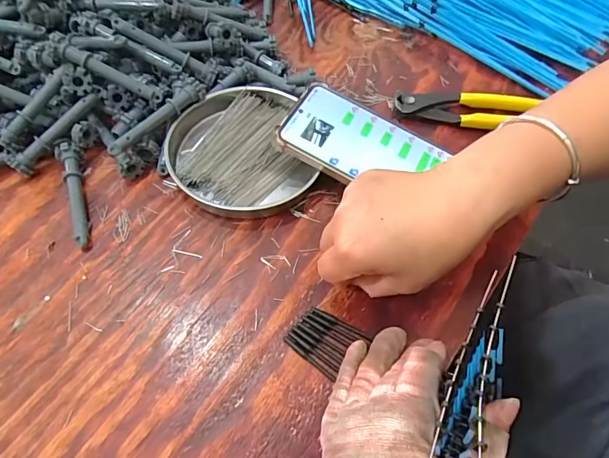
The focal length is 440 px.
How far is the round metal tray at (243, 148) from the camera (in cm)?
37.6
